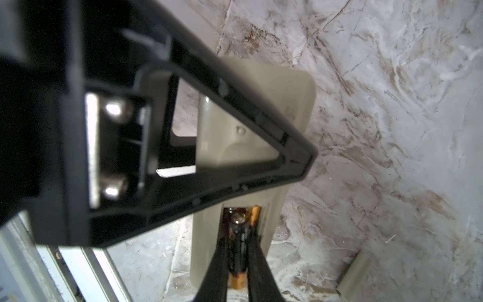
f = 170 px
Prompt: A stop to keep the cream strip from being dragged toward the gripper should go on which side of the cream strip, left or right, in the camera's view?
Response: left

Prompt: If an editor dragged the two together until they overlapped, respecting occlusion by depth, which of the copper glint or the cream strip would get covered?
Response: the cream strip

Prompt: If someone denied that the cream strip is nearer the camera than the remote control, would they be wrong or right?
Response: right

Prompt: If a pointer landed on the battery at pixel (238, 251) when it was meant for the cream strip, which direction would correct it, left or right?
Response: right

